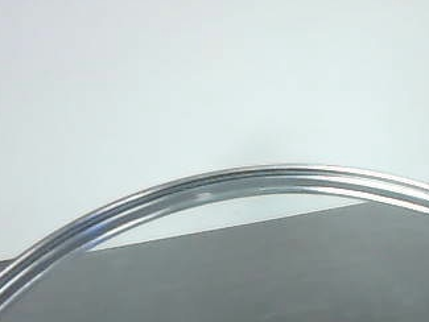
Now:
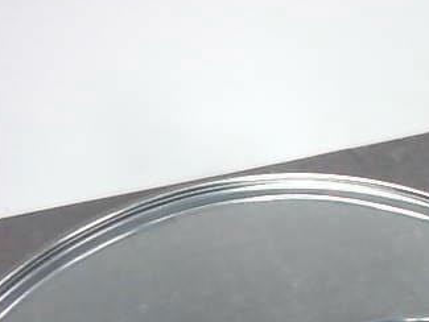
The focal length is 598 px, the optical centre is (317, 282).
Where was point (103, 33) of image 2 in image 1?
[245, 75]
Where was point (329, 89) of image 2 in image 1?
out of view
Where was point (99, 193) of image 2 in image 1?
[230, 215]
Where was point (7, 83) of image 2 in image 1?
[162, 118]
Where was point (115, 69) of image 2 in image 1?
[252, 106]
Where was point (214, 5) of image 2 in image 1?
[342, 49]
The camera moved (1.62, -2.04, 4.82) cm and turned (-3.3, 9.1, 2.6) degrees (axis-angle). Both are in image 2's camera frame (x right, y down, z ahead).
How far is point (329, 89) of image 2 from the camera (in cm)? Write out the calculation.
In image 1: out of view, so can't triangulate
Depth by eye ≈ 79.4 cm
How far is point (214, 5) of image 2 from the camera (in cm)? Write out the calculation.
In image 1: (342, 49)
Lens distortion: small
With the camera's turn undone = (342, 49) rotated by (3.3, -9.1, -2.6) degrees = (234, 8)
Parallax in x = 234 − 214 = 20 px
Pixels from centre = 234 − 317 = -83 px
Depth = (focal length × move right − pixels from centre × move ahead) / parallax = (598 × 1.62 − (-83) × 4.82) / 20 = (968.76 − (-400.06)) / 20 = 1368.82 / 20 = 68.4 cm
